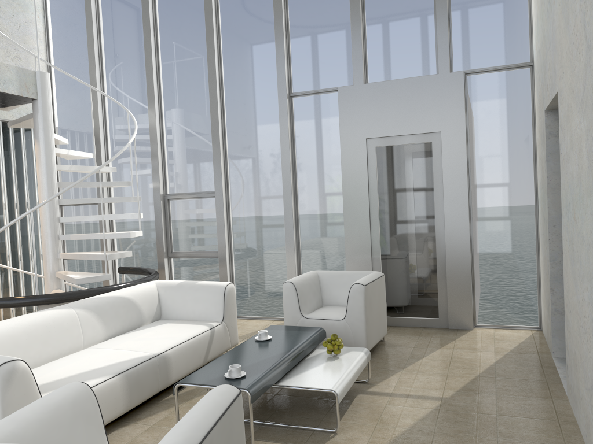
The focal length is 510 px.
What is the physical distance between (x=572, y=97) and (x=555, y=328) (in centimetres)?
228

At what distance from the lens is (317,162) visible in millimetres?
6020

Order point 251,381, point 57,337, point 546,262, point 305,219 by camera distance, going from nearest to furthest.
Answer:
1. point 251,381
2. point 57,337
3. point 546,262
4. point 305,219

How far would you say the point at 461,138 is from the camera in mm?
5337

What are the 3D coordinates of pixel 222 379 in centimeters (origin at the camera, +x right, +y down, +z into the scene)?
(-45, 95, 310)

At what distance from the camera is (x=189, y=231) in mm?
6686

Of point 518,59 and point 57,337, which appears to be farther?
point 518,59

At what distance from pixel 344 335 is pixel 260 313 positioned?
2022 millimetres

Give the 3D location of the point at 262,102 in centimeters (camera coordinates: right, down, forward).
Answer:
(-42, -145, 623)

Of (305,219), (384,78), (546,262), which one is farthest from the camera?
(305,219)

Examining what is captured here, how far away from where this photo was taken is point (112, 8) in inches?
272

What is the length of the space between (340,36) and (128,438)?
461 cm

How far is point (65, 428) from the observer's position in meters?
2.00

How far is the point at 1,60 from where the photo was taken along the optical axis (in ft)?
21.7

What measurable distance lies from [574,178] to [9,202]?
6.64 m

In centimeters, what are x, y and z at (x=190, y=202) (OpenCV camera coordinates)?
(-138, -26, 666)

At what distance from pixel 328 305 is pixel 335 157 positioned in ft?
5.80

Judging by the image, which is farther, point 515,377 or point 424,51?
point 424,51

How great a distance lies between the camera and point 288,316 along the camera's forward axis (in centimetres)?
481

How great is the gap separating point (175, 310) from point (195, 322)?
1.15 ft

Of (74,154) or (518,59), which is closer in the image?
(518,59)

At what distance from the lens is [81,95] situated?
7176 millimetres

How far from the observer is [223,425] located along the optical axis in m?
1.86
